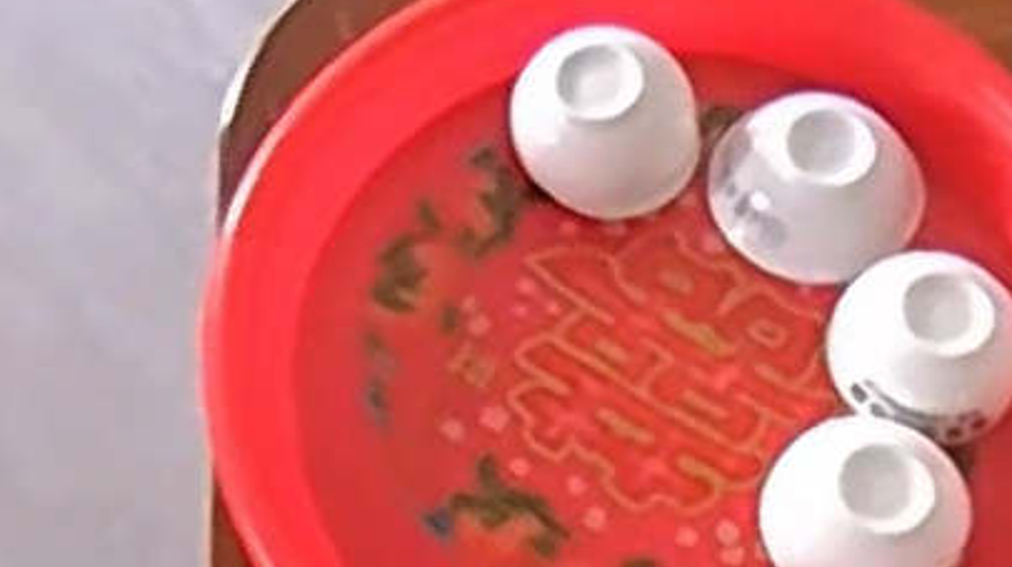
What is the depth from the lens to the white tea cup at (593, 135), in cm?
58.0
